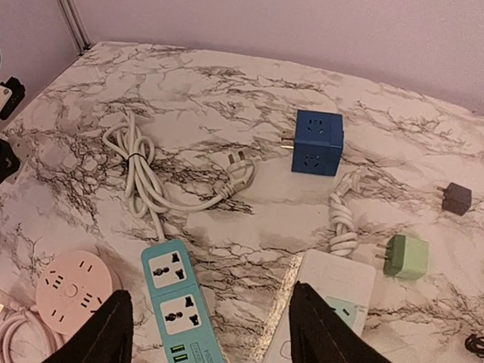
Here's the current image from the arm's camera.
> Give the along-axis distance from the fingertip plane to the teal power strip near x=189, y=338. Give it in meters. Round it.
0.08 meters.
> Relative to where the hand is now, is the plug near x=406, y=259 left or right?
Right.
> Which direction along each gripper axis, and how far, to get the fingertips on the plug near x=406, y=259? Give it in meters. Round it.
Right 0.21 meters, down 0.12 meters and forward 0.11 meters.
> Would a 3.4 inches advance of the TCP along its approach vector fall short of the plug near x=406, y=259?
Yep.
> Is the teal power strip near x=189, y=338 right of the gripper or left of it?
Left.
